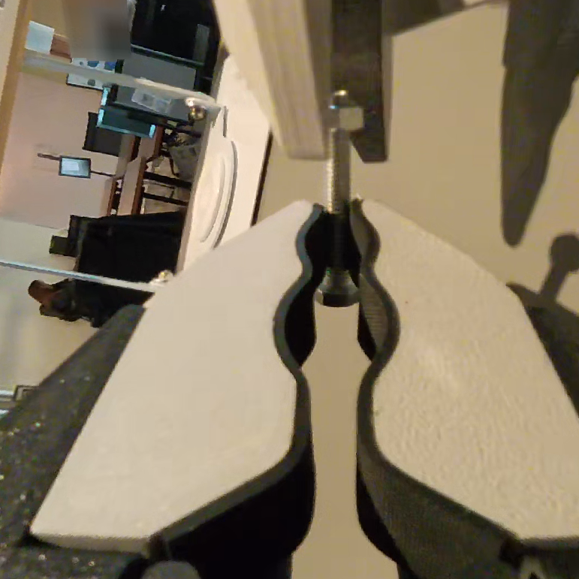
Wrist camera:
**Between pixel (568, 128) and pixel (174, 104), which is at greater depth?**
pixel (174, 104)

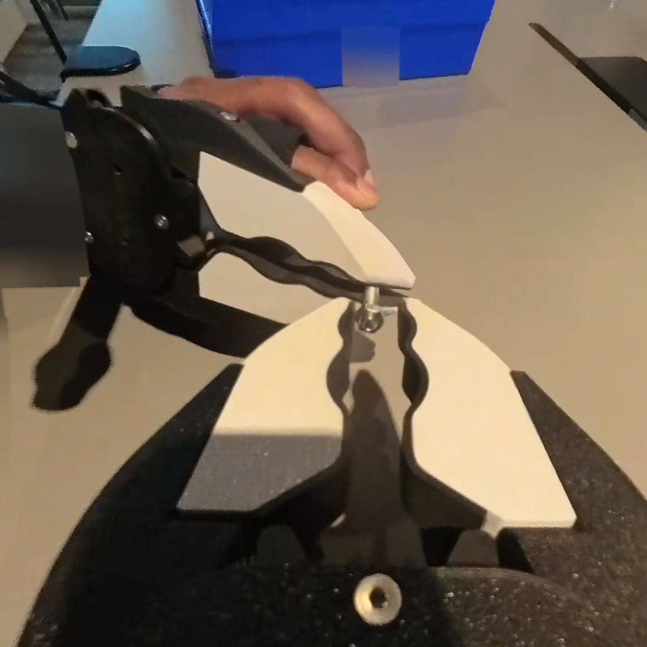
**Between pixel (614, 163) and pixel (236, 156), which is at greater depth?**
pixel (614, 163)

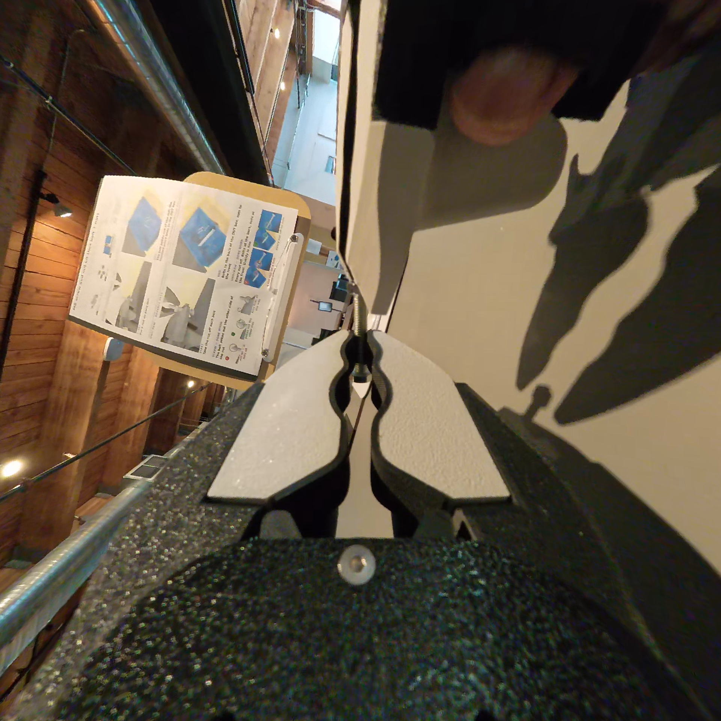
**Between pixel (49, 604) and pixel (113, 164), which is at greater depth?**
pixel (113, 164)

